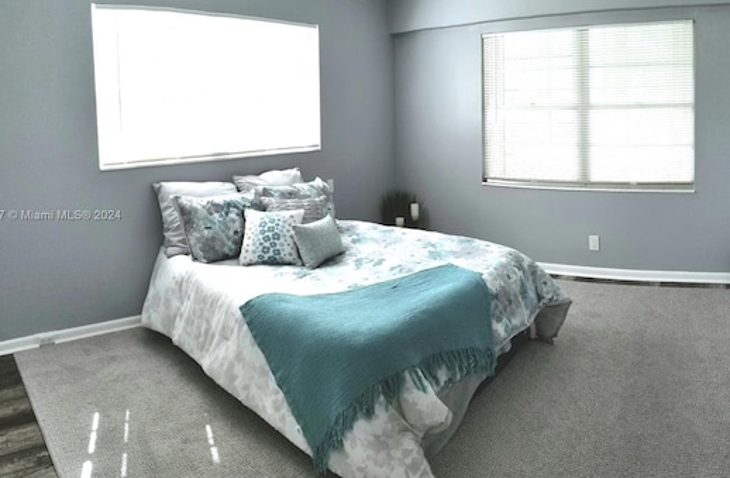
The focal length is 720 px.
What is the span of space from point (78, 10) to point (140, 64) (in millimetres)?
501

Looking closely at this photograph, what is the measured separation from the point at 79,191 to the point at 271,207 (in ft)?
3.59

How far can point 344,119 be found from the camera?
19.2 feet

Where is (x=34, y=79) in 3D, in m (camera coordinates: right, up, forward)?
(-1.80, 0.87, 4.00)

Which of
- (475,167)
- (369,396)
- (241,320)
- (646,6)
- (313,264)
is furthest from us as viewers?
(475,167)

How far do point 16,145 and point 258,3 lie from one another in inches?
75.3

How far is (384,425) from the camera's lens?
2.60 meters

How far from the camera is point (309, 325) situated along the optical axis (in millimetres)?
2911

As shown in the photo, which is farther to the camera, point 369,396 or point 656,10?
point 656,10

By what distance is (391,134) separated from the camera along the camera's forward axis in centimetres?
638

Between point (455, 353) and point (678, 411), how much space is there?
105cm

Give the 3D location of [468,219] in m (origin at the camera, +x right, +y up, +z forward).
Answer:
(0.88, 0.17, 6.09)

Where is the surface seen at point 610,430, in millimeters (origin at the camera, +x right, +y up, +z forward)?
(1019, -794, 2990)

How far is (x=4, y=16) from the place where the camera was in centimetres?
388

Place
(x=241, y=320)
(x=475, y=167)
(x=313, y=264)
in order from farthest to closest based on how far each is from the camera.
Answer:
(x=475, y=167) → (x=313, y=264) → (x=241, y=320)

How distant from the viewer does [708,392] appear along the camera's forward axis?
3.31 meters

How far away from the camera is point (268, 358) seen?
118 inches

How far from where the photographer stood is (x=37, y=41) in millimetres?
3988

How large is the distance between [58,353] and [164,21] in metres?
2.10

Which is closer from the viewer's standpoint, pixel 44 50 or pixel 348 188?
pixel 44 50

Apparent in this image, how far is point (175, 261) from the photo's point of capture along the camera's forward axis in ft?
13.7

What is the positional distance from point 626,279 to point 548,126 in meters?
1.32
